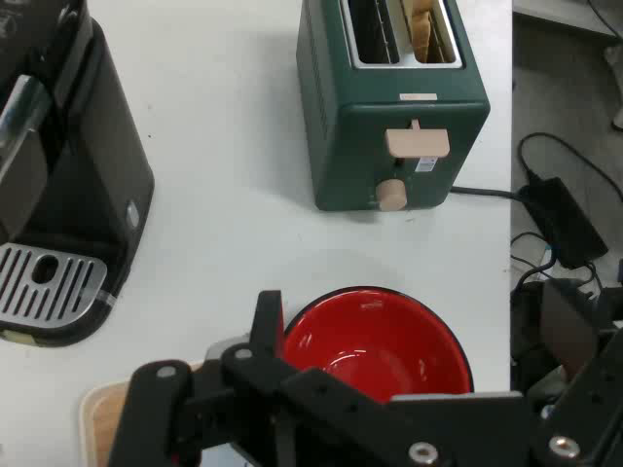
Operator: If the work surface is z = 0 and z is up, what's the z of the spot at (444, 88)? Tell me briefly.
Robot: The spot at (444, 88) is 16.0 cm above the work surface.
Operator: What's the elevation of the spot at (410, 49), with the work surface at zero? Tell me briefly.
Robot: Measured up from the work surface, the spot at (410, 49) is at 16.0 cm.
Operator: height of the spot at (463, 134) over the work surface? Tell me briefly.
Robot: The spot at (463, 134) is 12.7 cm above the work surface.
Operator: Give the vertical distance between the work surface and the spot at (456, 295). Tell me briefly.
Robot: Measured up from the work surface, the spot at (456, 295) is at 0.0 cm.
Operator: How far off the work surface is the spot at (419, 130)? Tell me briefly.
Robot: Relative to the work surface, the height of the spot at (419, 130) is 14.4 cm.
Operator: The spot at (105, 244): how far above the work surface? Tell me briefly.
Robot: Measured up from the work surface, the spot at (105, 244) is at 3.0 cm.
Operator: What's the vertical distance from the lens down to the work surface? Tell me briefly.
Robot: The camera is 50.2 cm above the work surface.
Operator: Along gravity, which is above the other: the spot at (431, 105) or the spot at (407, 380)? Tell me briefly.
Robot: The one that's higher is the spot at (431, 105).
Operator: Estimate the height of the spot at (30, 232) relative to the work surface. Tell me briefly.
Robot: Relative to the work surface, the height of the spot at (30, 232) is 3.2 cm.
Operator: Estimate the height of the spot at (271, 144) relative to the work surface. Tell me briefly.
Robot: Relative to the work surface, the height of the spot at (271, 144) is 0.0 cm.
